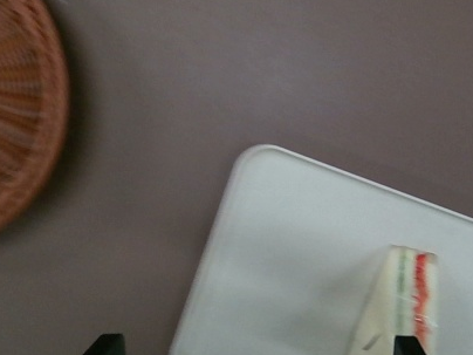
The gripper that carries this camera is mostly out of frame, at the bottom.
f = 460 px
how far is the cream tray at (x=281, y=284) away from the gripper tips
[centimetres] A rough figure will do. Tell me briefly.
The cream tray at (x=281, y=284) is 31 cm away.
how far is the sandwich at (x=393, y=313) away from the gripper tips
[centimetres] A rough figure will do. Tell me briefly.
The sandwich at (x=393, y=313) is 30 cm away.
